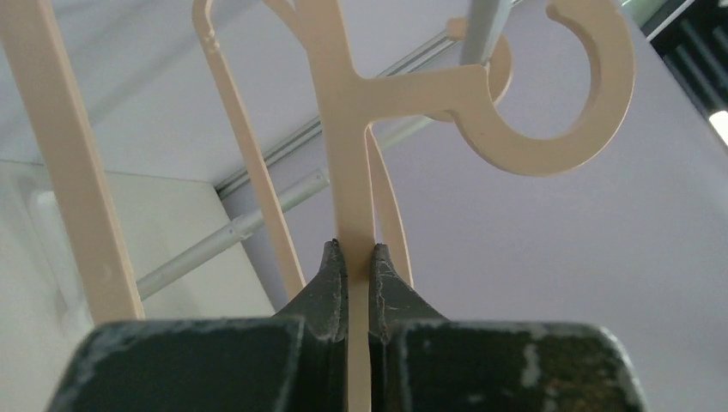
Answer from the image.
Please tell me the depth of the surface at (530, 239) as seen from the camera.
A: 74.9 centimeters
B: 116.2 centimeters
A
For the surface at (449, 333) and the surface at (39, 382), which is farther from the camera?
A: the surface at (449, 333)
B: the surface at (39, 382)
B
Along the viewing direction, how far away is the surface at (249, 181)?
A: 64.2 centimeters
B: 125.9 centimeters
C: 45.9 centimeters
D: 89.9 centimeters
D
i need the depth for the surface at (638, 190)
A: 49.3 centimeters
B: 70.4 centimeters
B
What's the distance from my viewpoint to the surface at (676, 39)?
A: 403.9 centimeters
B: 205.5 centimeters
B
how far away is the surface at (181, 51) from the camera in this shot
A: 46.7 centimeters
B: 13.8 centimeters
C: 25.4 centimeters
A
